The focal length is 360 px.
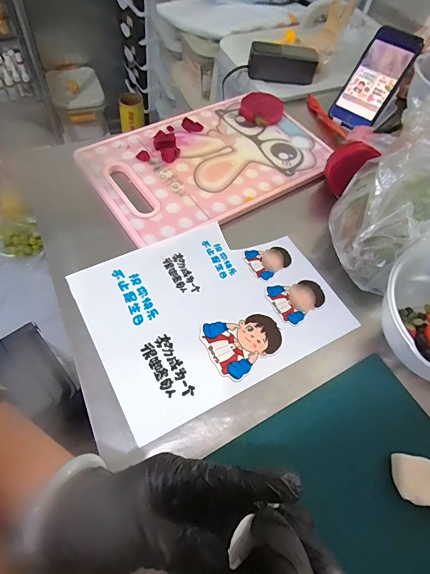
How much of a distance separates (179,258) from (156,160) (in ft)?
0.586

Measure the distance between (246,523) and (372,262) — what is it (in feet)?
0.956

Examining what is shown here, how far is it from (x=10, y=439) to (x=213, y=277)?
0.269m

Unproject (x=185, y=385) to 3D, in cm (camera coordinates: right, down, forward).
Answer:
(-3.2, 10.3, 37.7)

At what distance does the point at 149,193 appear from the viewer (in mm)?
497

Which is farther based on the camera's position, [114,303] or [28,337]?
[28,337]

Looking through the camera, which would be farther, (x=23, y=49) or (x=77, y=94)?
(x=77, y=94)

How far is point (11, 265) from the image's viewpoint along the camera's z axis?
4.019 feet

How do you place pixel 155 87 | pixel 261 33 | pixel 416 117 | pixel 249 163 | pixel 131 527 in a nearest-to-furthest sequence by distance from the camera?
pixel 131 527, pixel 416 117, pixel 249 163, pixel 261 33, pixel 155 87

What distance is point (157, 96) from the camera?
4.474 ft

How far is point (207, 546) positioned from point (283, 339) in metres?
0.241

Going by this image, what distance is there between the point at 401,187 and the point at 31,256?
1.199m

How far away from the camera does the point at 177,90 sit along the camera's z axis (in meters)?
1.094

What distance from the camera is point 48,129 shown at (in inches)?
53.25

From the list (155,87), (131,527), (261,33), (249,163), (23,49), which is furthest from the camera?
(155,87)

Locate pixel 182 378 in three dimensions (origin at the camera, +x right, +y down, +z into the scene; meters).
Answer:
(-0.035, 0.097, 0.381)

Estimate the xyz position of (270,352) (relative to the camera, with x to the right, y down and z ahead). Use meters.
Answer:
(0.062, 0.073, 0.407)

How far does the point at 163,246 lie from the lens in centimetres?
45.2

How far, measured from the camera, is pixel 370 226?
0.388m

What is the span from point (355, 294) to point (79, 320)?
1.129 feet

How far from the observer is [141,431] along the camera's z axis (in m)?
0.344

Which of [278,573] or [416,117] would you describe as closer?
[278,573]

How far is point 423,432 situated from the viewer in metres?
0.373
